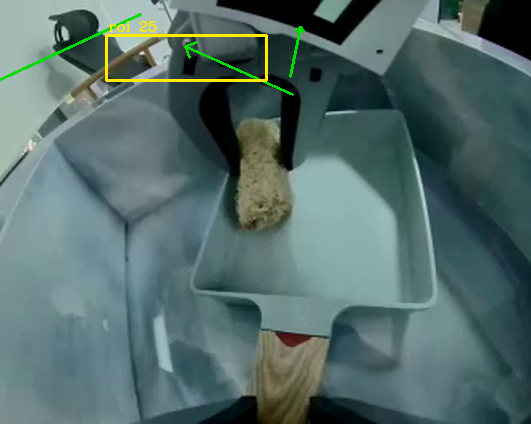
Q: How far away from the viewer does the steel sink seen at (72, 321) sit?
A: 134 millimetres
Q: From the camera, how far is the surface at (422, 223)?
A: 148 millimetres
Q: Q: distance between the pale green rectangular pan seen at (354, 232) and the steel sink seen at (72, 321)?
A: 223 millimetres
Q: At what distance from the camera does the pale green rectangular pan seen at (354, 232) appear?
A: 192 millimetres
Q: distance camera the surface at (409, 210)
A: 181 millimetres
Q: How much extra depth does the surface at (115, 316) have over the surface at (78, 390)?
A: 78 millimetres
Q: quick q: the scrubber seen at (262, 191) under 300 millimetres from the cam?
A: yes
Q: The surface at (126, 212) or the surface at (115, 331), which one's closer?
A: the surface at (115, 331)
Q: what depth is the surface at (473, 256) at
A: 152 millimetres
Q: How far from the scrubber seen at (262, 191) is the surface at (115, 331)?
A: 167 millimetres
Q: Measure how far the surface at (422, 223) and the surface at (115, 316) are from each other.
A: 254 millimetres
